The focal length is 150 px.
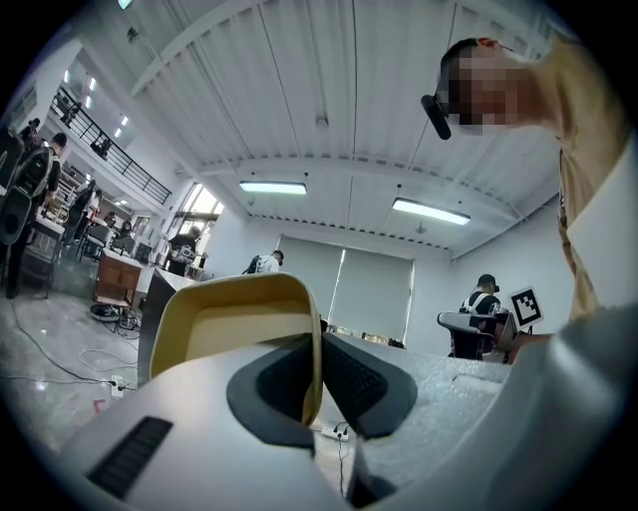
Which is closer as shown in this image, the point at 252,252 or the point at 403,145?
the point at 403,145

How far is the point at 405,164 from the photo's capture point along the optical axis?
1600 mm

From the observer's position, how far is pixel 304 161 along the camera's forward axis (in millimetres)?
1885

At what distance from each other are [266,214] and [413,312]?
4418 mm

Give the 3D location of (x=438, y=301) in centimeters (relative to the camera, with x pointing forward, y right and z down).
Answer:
(302.1, 288.6, 107.4)

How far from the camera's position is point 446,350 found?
2.562 m

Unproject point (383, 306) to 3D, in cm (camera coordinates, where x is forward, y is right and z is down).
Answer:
(332.7, 152.7, 117.1)

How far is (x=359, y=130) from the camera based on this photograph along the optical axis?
1.370 metres

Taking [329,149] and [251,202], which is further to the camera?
[251,202]

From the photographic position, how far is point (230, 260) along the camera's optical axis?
146.66 inches

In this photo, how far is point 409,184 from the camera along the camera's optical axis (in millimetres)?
1720

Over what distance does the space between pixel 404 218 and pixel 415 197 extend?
622mm

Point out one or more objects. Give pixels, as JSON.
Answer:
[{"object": "container", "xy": [234, 320]}]

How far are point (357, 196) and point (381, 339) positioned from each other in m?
3.163

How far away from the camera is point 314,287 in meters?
3.656

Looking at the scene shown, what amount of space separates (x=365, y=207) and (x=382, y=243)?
4.121ft

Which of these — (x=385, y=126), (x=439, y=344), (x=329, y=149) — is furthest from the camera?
(x=439, y=344)

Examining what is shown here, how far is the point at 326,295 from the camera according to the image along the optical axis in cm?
357.5
